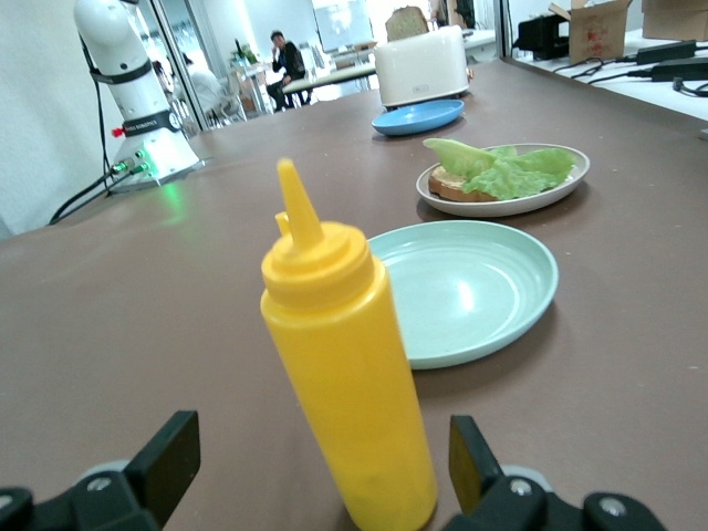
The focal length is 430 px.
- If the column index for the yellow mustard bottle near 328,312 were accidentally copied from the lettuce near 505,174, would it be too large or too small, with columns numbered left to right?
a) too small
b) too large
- b
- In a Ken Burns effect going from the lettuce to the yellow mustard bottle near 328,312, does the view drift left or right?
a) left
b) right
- a
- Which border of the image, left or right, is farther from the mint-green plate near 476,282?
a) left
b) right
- a
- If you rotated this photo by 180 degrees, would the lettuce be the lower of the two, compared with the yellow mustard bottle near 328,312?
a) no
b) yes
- b
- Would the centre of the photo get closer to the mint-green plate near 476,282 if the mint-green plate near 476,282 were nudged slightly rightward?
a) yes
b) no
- b
